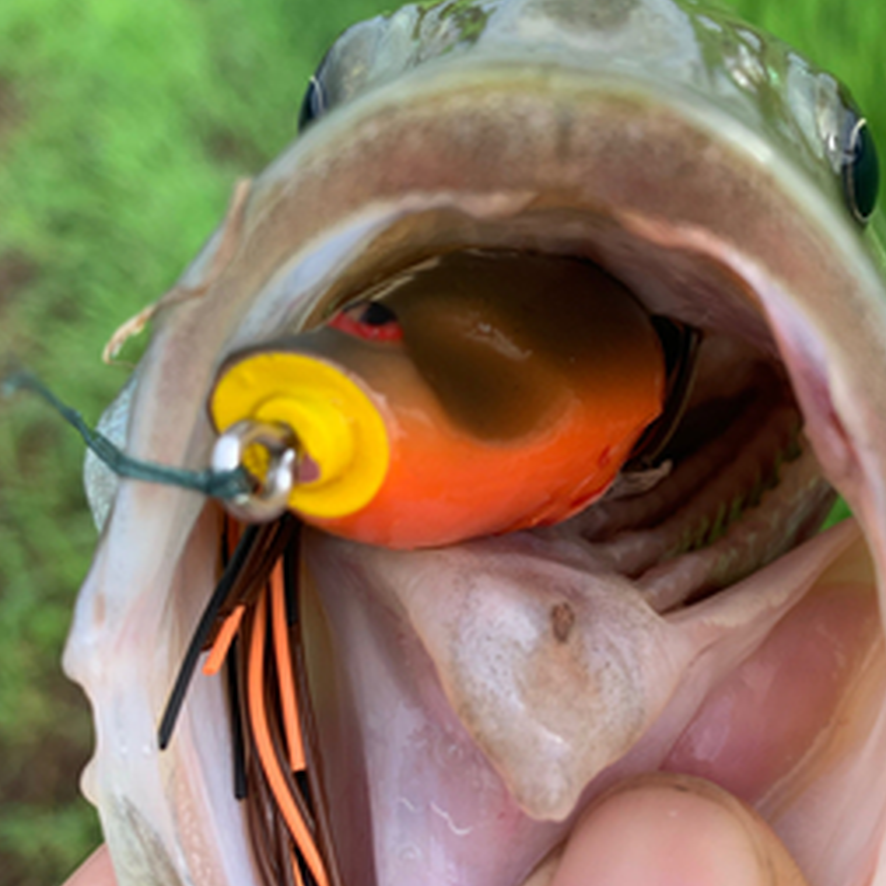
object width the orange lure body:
20 mm
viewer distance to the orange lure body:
125 mm
